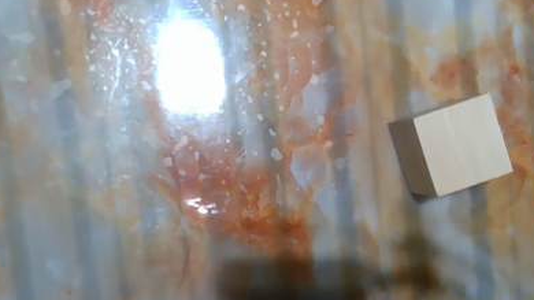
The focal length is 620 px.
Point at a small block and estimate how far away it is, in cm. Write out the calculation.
Location: (452, 145)
Opposite edges: (400, 164), (502, 132)
Apparent size = √((502 − 400)² + (164 − 132)²) = 107 px
Actual size ≈ 6.4 cm
Distance from the camera = focal length × actual size ÷ apparent size = 620 × 6.4 ÷ 107 = 37.1 cm
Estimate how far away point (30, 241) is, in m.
0.425
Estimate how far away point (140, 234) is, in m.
0.425
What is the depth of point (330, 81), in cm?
41.8
